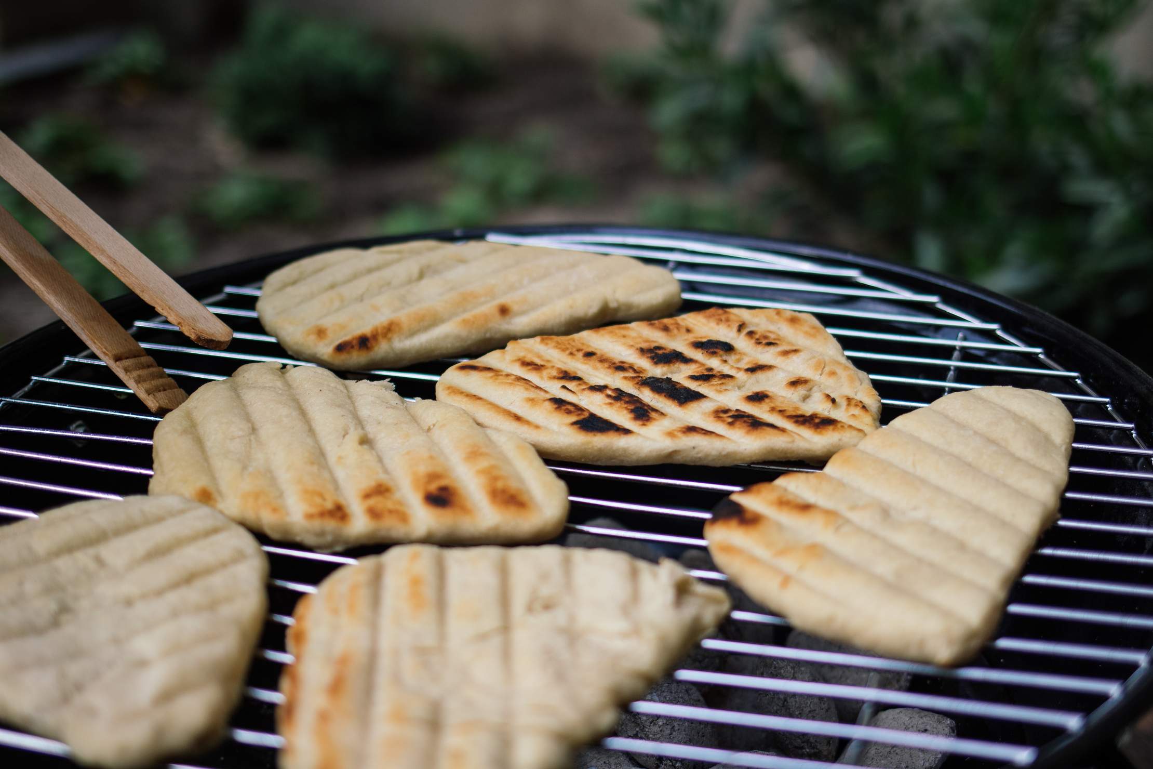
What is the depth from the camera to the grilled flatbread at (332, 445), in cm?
74.2
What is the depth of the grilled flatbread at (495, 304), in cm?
84.2
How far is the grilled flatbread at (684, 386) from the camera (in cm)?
78.5
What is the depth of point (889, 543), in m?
0.71
